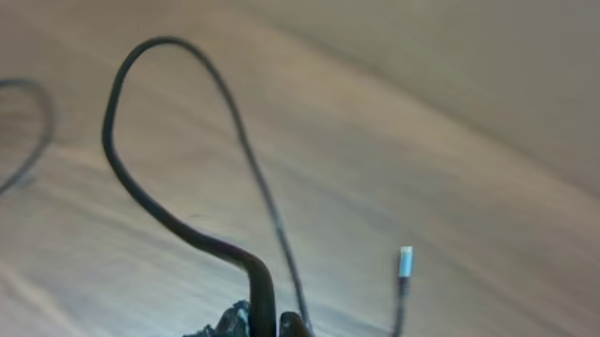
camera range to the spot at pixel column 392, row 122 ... 53 cm
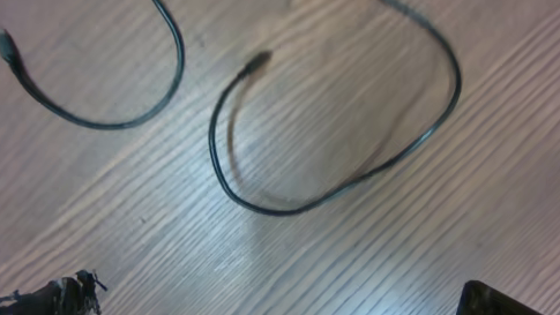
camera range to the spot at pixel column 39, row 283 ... 32 cm
